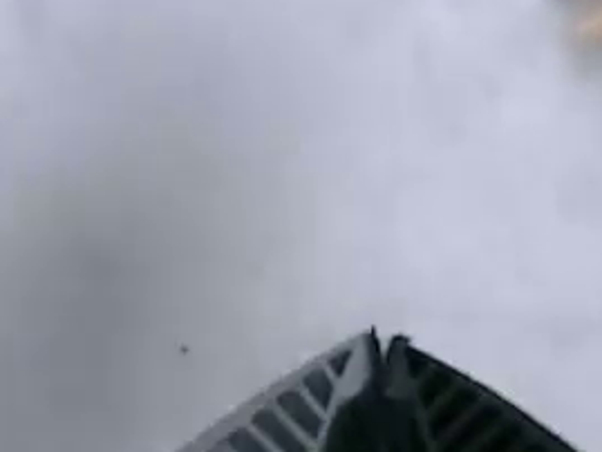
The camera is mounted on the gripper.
[INFO] depth to the surface at (10, 238): 19.2 cm
[INFO] the surface at (450, 276) depth from viewpoint: 15.3 cm
[INFO] the surface at (86, 95) camera distance: 18.7 cm
[INFO] the surface at (43, 193) vs the surface at (578, 12) closest: The surface at (578, 12)
[INFO] depth of the surface at (21, 314): 19.0 cm
[INFO] the surface at (195, 419) camera distance: 17.1 cm
